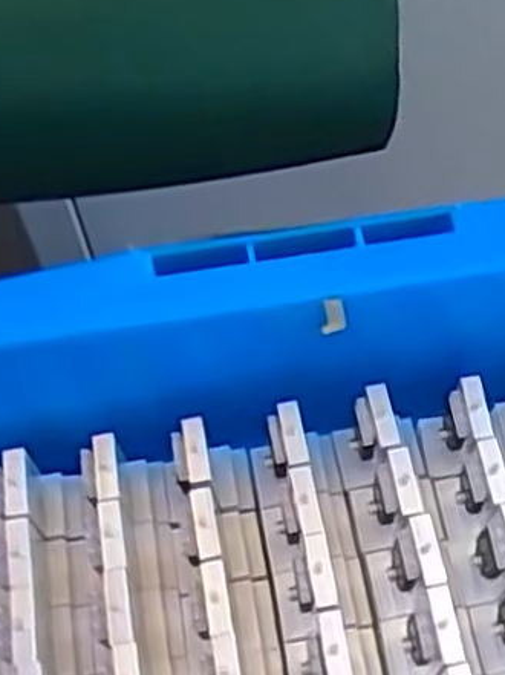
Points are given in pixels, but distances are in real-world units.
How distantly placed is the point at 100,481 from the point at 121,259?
7.8 cm

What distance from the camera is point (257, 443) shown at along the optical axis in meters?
0.386

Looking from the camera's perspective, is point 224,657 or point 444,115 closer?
point 224,657

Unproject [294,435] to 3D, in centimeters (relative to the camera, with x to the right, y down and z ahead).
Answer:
(1.5, 3.5, 35.6)

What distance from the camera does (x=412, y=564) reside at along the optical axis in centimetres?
33.0

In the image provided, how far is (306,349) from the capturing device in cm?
35.6

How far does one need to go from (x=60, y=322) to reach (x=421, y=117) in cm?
43.4

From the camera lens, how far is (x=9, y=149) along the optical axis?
1.276 ft

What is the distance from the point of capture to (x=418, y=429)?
1.287ft

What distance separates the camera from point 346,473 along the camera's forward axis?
0.381 meters

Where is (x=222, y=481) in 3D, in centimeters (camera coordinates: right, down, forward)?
(-1.1, 5.6, 38.8)

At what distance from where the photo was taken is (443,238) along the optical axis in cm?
35.1

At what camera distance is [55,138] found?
0.387 metres

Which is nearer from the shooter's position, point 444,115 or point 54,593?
point 54,593

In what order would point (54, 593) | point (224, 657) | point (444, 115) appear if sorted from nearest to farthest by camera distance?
1. point (224, 657)
2. point (54, 593)
3. point (444, 115)

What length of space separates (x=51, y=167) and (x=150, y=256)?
0.072 meters

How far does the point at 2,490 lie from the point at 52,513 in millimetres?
38

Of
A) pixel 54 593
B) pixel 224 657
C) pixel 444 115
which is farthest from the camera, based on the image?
pixel 444 115

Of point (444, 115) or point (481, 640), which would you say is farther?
point (444, 115)

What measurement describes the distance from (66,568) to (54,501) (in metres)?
0.031

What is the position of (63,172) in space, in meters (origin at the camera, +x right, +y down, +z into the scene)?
(-0.072, -0.064, 0.401)

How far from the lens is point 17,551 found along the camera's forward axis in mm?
343
